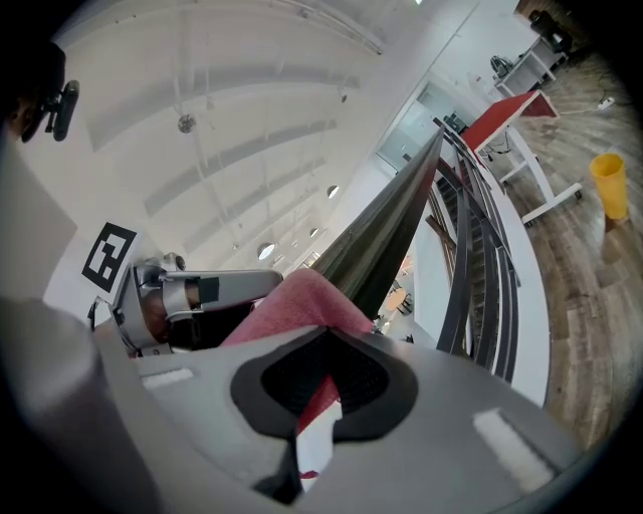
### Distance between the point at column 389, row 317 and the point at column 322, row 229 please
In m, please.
About 4.4 m

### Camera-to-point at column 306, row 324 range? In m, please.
About 0.1 m

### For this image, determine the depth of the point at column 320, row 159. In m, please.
About 4.2 m

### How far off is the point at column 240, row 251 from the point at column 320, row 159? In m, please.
About 3.7 m

